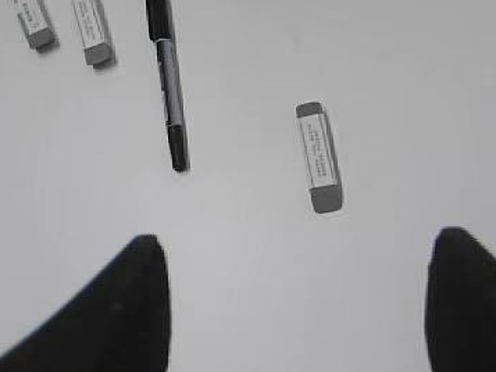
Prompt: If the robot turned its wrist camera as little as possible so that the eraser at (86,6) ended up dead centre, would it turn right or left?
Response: left

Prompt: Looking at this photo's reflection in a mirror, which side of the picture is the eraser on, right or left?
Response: right

